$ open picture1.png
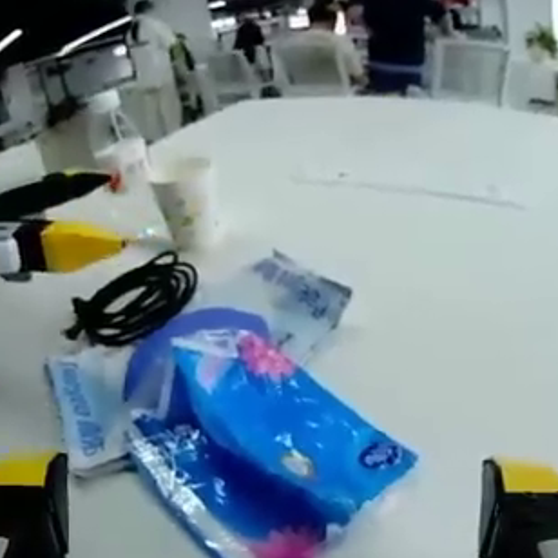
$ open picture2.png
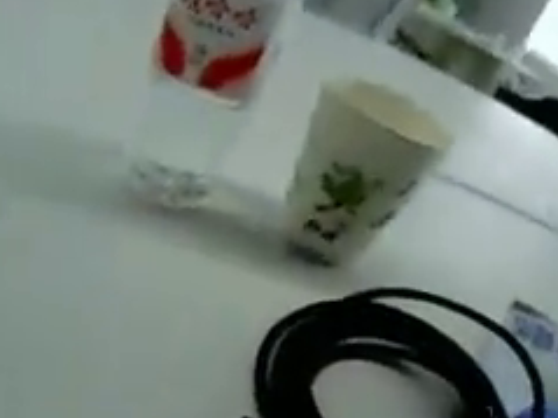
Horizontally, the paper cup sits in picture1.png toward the left.
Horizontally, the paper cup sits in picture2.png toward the right.
